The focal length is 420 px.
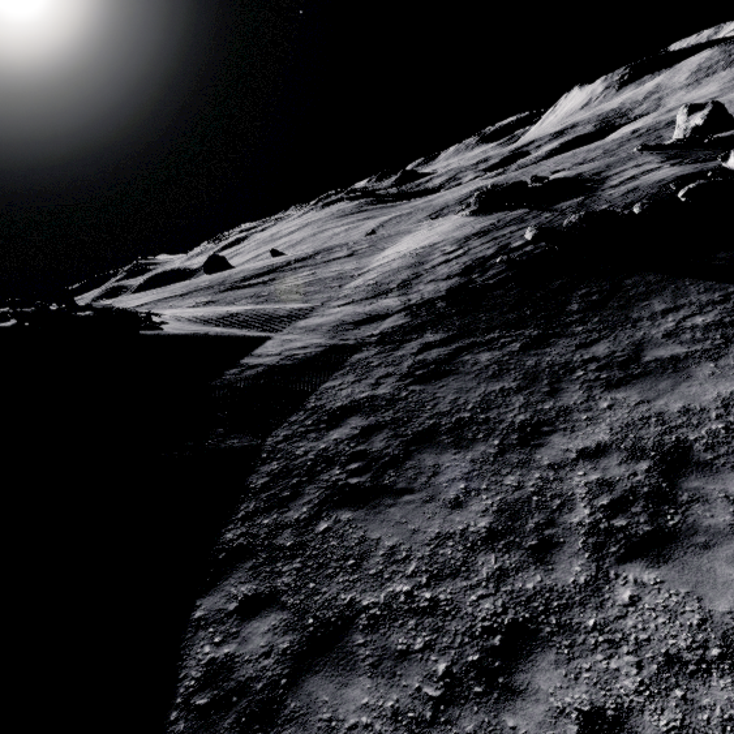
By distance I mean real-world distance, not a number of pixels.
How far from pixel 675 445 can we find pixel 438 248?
50.3 ft

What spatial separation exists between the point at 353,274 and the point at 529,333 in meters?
12.1

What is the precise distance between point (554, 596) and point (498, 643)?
3.10 feet

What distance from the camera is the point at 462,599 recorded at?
5269 mm

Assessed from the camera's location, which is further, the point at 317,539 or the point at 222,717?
the point at 317,539

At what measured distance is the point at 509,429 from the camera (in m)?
8.14

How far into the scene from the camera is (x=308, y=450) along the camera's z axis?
871 cm

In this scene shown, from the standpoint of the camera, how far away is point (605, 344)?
33.4 ft

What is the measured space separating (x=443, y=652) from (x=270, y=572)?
267cm

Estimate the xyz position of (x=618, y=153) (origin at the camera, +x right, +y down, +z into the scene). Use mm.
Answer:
(39266, -33384, 65821)

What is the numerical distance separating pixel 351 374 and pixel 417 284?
7.46 m

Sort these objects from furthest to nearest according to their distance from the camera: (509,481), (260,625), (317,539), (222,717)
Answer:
(509,481)
(317,539)
(260,625)
(222,717)

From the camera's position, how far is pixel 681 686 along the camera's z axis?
405cm

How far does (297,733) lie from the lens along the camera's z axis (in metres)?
4.28

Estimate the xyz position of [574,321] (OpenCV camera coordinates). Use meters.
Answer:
(5.76, -1.27, 11.67)

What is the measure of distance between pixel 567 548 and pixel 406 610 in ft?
7.71

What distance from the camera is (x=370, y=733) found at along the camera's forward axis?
13.7 feet

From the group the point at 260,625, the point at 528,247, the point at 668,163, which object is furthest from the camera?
the point at 668,163

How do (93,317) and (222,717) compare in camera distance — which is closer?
(222,717)

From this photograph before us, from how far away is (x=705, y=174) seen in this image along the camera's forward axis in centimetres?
1638

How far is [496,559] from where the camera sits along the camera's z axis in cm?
569

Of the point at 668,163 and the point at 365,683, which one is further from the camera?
the point at 668,163

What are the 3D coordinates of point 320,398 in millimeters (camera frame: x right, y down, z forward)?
(-1207, 802, 10700)
